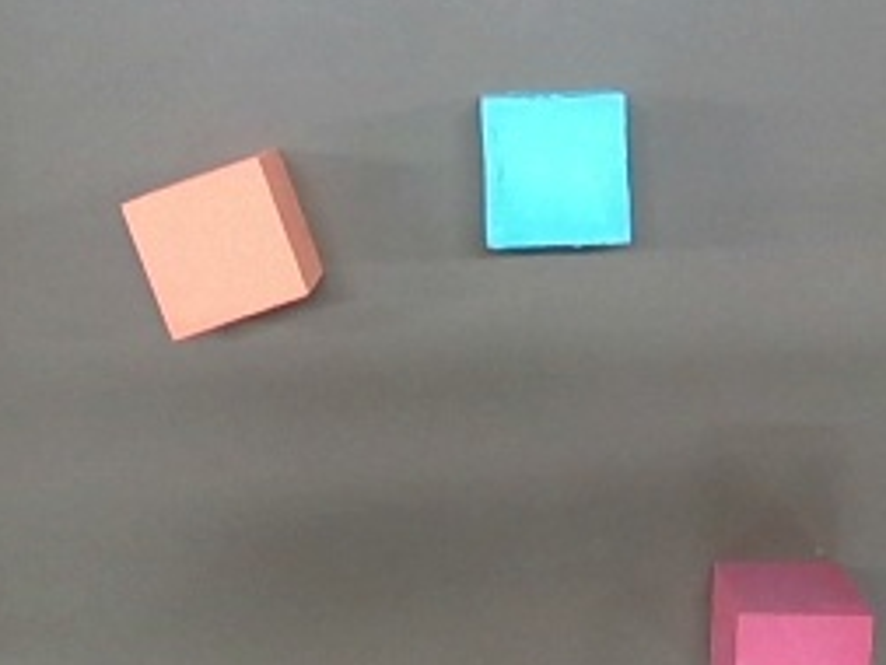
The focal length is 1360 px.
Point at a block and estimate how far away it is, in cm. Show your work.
Pixel: (229, 253)
Edge pixels: (200, 177), (251, 315)
Size in pixels = sqrt((251 - 200)^2 + (315 - 177)^2) = 147 px
Actual size ≈ 5.9 cm
Distance from the camera = focal length * actual size / size in pixels = 1360 * 5.9 / 147 = 54.6 cm
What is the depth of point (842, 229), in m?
0.610
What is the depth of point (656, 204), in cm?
60.8
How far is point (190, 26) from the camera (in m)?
0.595
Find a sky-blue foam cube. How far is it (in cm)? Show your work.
Pixel: (555, 148)
Edge pixels: (553, 97), (559, 247)
Size in pixels = sqrt((559 - 553)^2 + (247 - 97)^2) = 150 px
Actual size ≈ 6.1 cm
Distance from the camera = focal length * actual size / size in pixels = 1360 * 6.1 / 150 = 55.3 cm
